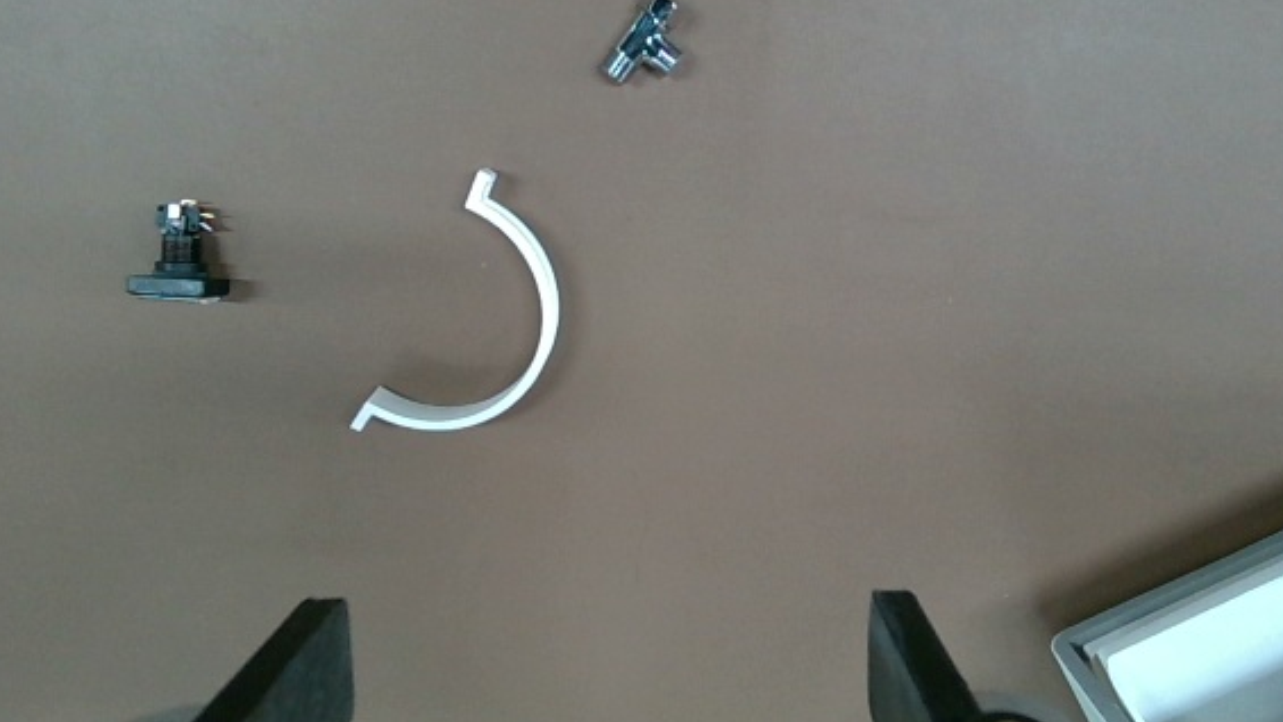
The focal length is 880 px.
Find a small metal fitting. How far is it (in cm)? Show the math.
Pixel: (646, 44)
Opposite edges: (627, 31), (675, 62)
Apparent size = √((675 - 627)² + (62 - 31)²) = 57 px
True size ≈ 3.4 cm
Depth = focal length × true size / apparent size = 880 × 3.4 / 57 = 52.5 cm
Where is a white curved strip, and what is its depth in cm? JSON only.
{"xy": [387, 407], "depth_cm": 58.5}
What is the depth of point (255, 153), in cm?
56.6
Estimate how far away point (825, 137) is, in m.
0.560
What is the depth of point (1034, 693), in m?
0.639
